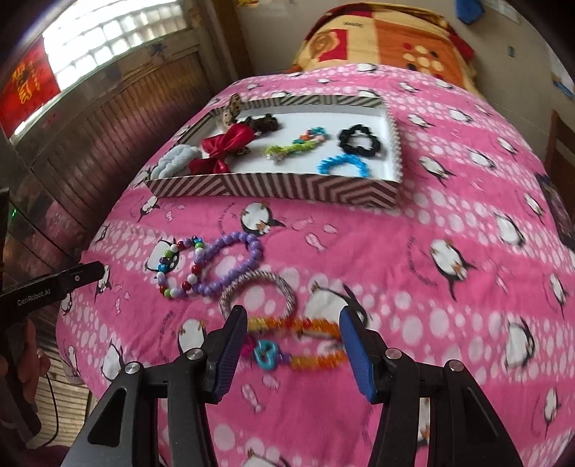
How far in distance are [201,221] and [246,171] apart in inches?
3.44

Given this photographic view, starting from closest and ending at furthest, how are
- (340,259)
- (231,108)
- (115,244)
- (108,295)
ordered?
(340,259) → (108,295) → (115,244) → (231,108)

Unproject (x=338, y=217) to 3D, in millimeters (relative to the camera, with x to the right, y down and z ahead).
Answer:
(47, -35, 205)

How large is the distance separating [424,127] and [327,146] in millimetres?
187

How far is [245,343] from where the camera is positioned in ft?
0.508

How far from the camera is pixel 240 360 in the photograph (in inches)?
5.97

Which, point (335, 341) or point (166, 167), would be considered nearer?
point (335, 341)

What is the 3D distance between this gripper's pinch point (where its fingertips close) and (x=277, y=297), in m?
0.048

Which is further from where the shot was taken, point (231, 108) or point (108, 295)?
point (231, 108)

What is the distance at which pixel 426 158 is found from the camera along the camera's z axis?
23.3 centimetres

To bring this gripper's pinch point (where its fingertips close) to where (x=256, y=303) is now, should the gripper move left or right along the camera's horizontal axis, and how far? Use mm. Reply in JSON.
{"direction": "left", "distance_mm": 27}

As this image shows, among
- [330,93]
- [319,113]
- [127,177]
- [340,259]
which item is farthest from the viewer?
[127,177]

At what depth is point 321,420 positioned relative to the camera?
11.9 centimetres

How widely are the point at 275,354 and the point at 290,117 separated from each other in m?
0.359

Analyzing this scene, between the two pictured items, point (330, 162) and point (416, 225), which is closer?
point (416, 225)

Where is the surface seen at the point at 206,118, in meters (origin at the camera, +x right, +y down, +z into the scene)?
(-0.160, -0.262, 0.349)

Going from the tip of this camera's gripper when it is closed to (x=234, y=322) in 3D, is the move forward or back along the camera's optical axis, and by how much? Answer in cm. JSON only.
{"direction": "back", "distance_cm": 2.9}

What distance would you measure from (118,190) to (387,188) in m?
0.574

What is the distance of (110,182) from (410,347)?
2.055 feet

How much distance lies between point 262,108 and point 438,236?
35.7 centimetres

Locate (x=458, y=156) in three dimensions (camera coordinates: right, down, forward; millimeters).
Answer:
(248, -144, 229)

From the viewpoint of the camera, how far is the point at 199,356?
0.073 metres

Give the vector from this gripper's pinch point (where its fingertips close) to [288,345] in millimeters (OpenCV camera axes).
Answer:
(-1, 31, 24)

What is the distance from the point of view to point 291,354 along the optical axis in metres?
0.150

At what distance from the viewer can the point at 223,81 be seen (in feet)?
2.027

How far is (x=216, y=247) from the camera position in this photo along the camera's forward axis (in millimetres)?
208

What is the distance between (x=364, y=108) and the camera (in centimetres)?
29.4
